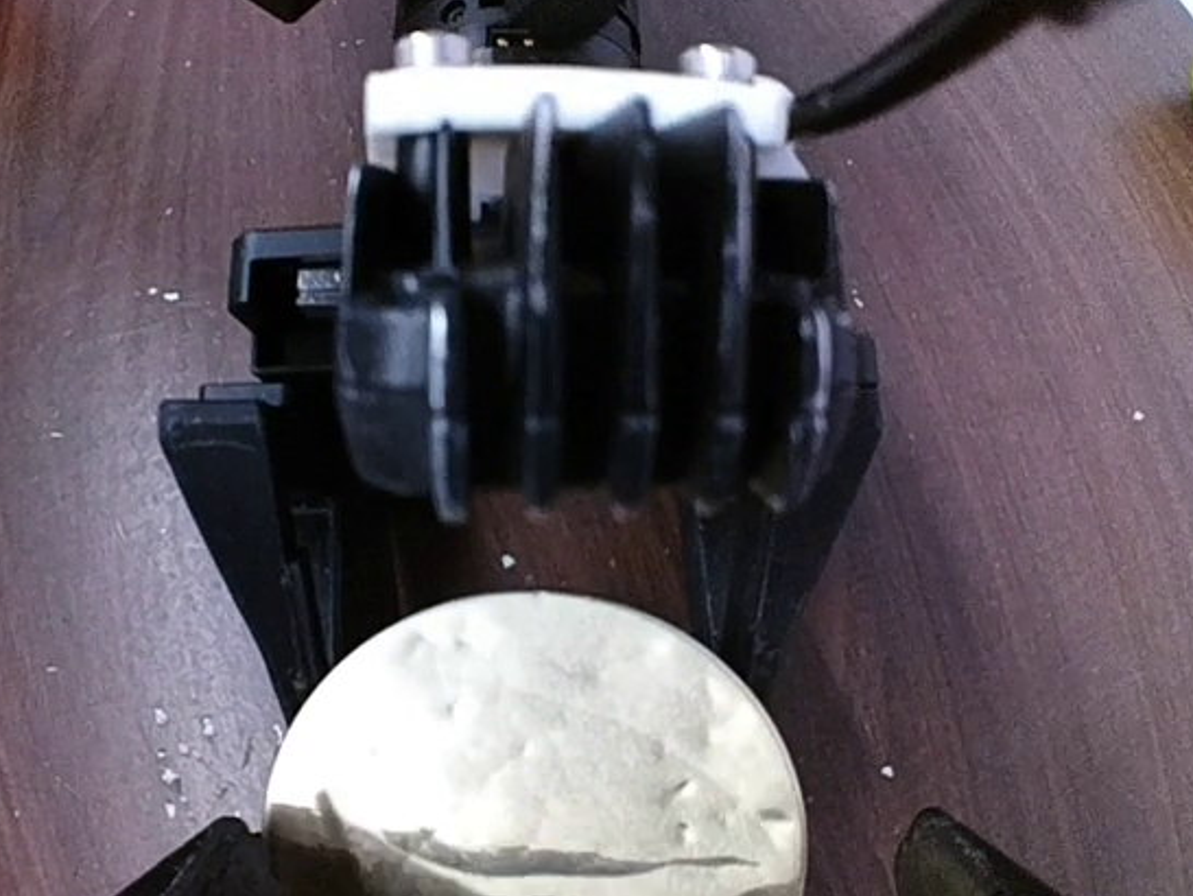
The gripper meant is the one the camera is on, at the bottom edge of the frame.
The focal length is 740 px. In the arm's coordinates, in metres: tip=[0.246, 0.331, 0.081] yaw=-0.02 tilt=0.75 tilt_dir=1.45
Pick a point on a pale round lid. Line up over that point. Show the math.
Pale round lid: at (532, 798)
Where the gripper would land: (579, 863)
Error right in the image ~ -0.006 m
Error up in the image ~ 0.009 m
Image right, in the arm's axes = (cos(yaw), sin(yaw)) = (cos(-0.02), sin(-0.02)) = (1.000, -0.020)
Image up, in the arm's axes = (-sin(yaw), cos(yaw)) = (0.020, 1.000)
Move = error right * image right + error up * image up = -0.006 * (1.000, -0.020) + 0.009 * (0.020, 1.000) = (-0.006, 0.009) m
Goal = tip + move = (0.246, 0.331) + (-0.006, 0.009) = (0.240, 0.340) m
Length of the move = sqrt((-0.006)**2 + 0.009**2) = 0.011 m
Lined up already (within 0.02 m)? 0.011 < 0.02, so yes
